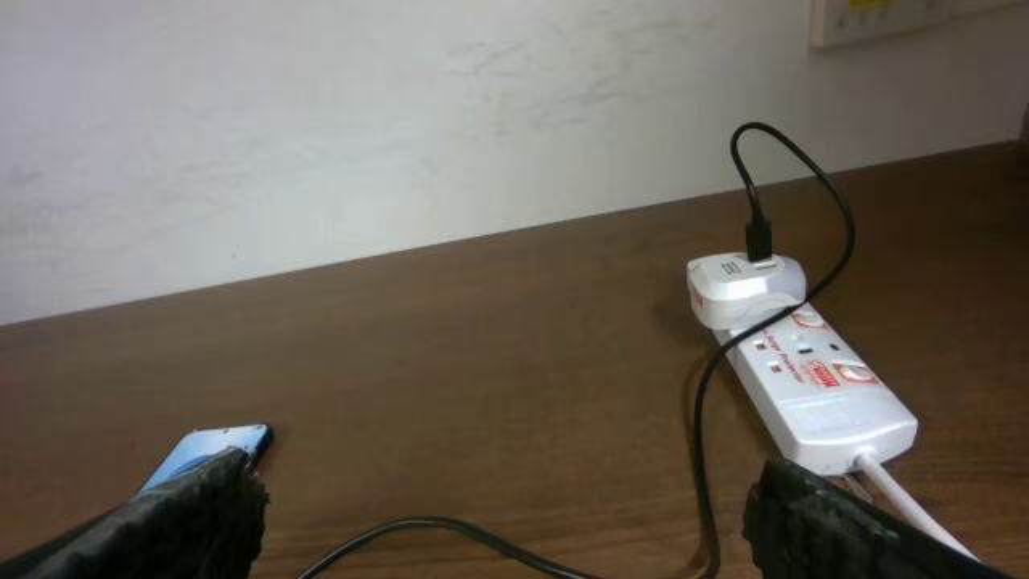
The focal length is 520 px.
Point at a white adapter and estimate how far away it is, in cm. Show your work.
Position in the image: (742, 290)
Edge pixels: (744, 255), (750, 325)
Apparent span = √((750 - 744)² + (325 - 255)²) = 70 px
Real span ≈ 4.9 cm
Distance from the camera = focal length · real span / apparent span = 520 · 4.9 / 70 = 36.4 cm
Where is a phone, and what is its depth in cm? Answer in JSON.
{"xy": [201, 443], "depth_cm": 37.8}
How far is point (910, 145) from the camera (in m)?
0.58
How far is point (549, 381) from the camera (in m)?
0.38
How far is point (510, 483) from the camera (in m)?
0.30
